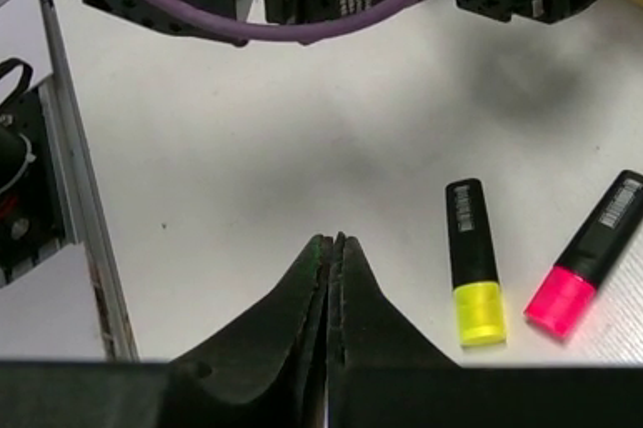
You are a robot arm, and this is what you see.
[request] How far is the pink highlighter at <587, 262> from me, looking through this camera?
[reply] Around 35.8 cm.
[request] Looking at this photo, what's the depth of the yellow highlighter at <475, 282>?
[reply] Around 37.9 cm.
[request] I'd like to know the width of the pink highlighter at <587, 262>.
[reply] Around 2.6 cm.
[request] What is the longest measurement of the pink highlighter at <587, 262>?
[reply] Around 10.5 cm.
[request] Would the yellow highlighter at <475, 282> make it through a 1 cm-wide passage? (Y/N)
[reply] N.
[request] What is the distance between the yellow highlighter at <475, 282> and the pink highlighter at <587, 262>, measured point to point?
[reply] Around 6.3 cm.
